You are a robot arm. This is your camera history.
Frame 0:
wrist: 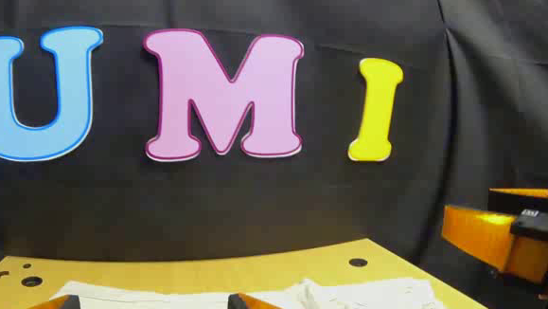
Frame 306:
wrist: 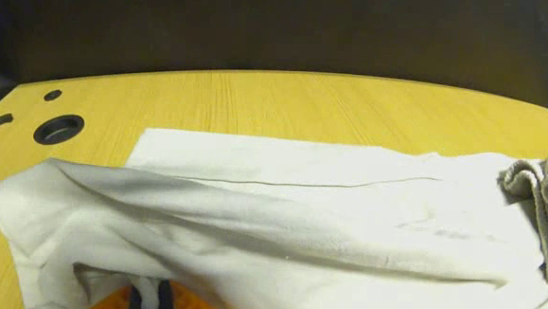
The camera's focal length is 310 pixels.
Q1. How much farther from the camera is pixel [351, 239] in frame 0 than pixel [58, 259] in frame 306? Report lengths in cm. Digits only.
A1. 71.4

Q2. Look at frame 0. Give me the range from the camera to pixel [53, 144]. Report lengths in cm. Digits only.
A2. 44.8

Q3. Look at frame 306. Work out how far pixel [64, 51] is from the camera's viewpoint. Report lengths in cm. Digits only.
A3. 27.8

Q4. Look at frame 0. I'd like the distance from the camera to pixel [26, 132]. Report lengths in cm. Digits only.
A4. 41.8

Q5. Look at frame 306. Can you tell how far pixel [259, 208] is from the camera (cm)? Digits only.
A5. 16.4

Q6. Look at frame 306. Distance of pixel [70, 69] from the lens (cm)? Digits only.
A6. 30.6

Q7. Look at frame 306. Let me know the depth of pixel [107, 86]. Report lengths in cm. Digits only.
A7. 31.5

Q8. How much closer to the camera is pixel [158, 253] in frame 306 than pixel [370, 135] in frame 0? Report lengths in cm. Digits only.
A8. 60.3

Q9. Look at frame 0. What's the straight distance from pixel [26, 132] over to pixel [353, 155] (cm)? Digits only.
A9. 72.2

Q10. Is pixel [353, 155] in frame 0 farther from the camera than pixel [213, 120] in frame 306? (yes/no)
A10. Yes

